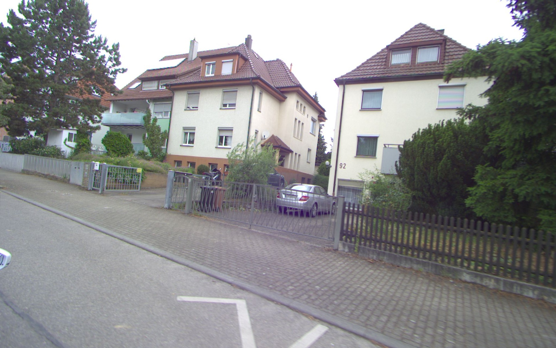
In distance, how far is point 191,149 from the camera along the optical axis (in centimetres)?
2322

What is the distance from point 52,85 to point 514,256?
23433 millimetres

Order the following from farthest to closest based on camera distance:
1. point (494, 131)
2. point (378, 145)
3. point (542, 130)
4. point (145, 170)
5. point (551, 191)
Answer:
point (378, 145)
point (145, 170)
point (494, 131)
point (551, 191)
point (542, 130)

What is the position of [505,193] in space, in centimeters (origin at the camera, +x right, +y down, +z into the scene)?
(551, 27, 696)

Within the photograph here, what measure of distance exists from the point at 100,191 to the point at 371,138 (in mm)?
14289

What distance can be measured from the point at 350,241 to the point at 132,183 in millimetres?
12351

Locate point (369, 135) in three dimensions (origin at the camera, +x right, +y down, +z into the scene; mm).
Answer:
(5340, -2641, 16843)

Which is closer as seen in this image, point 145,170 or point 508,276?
point 508,276

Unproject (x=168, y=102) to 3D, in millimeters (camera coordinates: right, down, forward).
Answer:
(-10174, -7028, 26383)

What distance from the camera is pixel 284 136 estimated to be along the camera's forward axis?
78.1ft

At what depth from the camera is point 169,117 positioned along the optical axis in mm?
26537

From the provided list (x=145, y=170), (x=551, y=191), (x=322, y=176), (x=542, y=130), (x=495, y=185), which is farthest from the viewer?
(x=322, y=176)

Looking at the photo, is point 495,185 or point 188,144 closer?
point 495,185

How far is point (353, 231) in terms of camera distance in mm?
6777

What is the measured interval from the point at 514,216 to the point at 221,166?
18043mm

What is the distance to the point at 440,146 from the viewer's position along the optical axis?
29.4 feet

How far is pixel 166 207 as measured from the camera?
9.94 meters

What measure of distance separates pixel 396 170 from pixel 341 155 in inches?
200

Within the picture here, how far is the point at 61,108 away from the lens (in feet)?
60.8

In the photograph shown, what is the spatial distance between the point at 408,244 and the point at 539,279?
6.99ft

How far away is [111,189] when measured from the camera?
1364 cm

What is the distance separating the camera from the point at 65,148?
60.6ft

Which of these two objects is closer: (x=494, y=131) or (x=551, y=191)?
(x=551, y=191)
